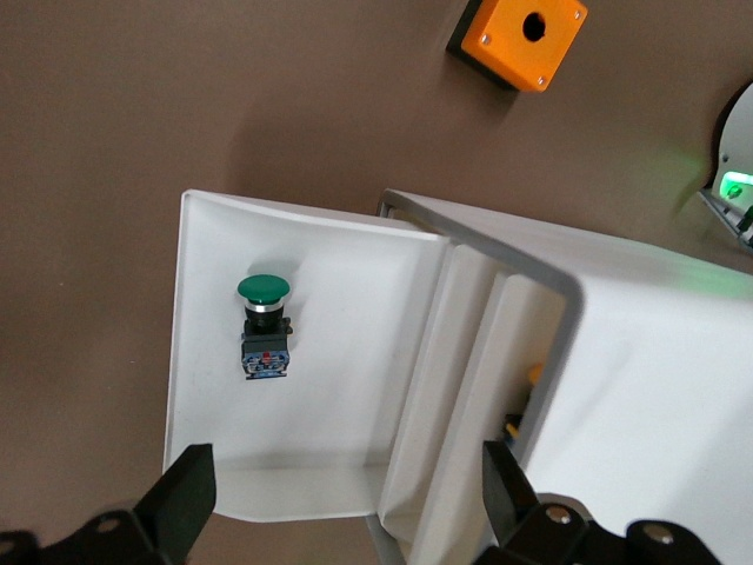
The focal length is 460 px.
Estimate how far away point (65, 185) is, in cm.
37.1
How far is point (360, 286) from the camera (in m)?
0.397
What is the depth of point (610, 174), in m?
0.524
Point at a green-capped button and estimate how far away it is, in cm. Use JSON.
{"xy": [260, 288], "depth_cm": 34.8}
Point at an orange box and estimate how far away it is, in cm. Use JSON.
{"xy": [515, 41], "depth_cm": 36.9}
